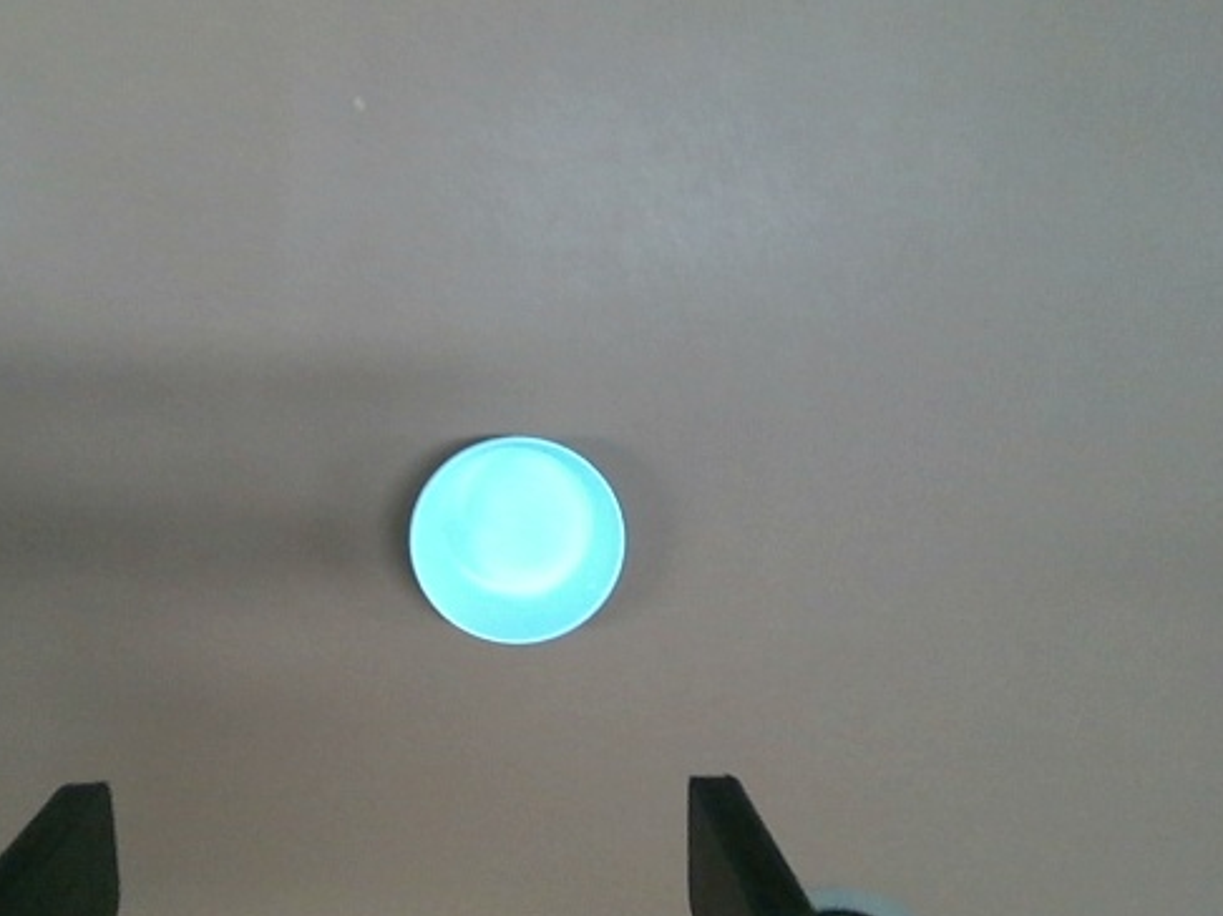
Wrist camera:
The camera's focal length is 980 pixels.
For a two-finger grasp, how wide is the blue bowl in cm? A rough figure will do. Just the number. 12
